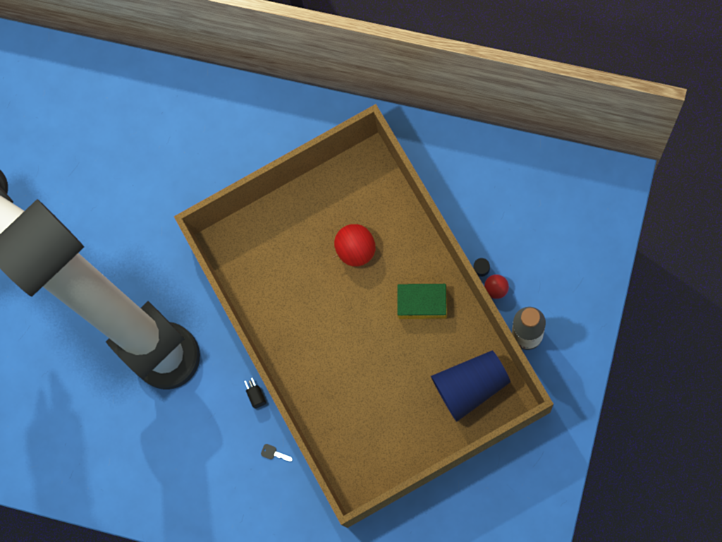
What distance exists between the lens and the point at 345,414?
8.318 ft

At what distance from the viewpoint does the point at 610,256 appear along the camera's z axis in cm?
256.1

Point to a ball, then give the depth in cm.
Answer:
(496, 286), 252.3 cm

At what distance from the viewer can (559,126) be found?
104.11 inches

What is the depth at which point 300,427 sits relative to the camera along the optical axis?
2537 millimetres

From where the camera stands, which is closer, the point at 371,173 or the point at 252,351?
the point at 252,351

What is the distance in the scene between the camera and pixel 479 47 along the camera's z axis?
2409 millimetres

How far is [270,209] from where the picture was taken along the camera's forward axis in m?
2.63

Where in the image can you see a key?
(272, 452)

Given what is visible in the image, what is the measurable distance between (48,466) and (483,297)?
2.686ft

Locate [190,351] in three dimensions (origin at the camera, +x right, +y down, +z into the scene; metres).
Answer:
(-0.298, 0.141, 2.549)

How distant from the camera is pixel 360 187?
2.62 metres

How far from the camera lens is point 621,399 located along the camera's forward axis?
3311mm

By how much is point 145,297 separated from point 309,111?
1.473 ft

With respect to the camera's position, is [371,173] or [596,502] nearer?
[371,173]

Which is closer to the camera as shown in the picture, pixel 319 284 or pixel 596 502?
pixel 319 284

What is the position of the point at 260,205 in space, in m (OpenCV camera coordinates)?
(-0.181, -0.117, 2.629)

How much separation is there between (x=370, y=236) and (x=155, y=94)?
500 mm

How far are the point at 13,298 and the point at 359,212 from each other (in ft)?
2.11
